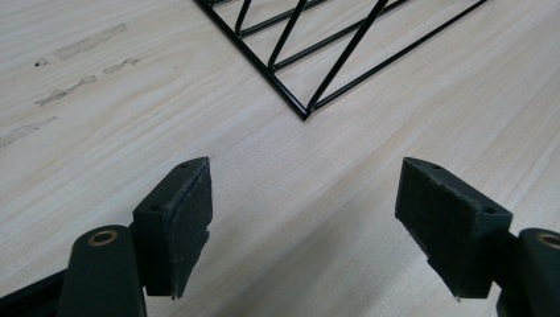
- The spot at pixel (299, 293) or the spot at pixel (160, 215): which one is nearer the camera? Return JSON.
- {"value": "spot at pixel (160, 215)"}
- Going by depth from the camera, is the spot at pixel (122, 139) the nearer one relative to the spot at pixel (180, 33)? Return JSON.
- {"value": true}
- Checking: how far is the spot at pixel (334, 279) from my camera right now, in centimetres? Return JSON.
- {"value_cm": 12.0}
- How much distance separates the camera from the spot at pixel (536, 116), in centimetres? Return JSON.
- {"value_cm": 17.1}
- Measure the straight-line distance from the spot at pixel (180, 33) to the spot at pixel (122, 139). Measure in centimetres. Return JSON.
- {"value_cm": 7.3}
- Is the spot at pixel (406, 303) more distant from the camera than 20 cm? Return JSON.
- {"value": false}
